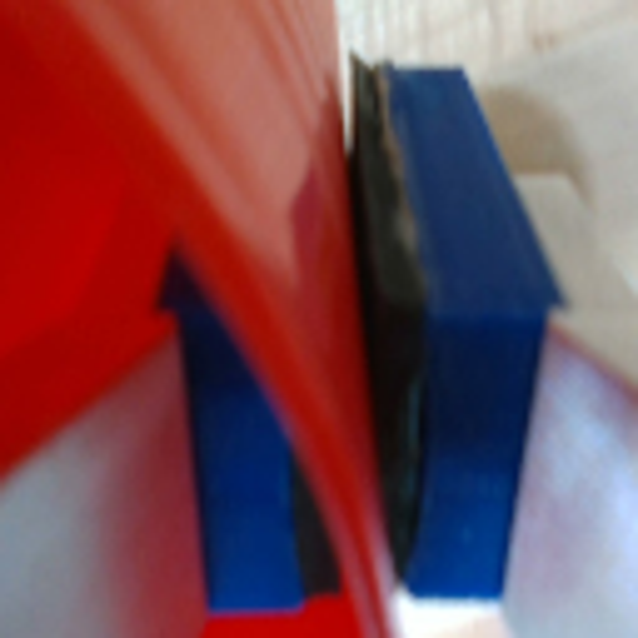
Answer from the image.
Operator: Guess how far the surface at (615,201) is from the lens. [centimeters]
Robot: Looks like 25.3 cm.
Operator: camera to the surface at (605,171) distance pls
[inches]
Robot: About 9.7 in.
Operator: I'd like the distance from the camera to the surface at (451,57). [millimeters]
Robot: The depth is 223 mm.
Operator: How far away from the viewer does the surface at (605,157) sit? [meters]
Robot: Somewhere near 0.243 m.
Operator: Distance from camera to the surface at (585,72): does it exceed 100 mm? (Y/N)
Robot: Y
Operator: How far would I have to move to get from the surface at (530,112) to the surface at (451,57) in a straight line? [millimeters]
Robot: Roughly 36 mm.
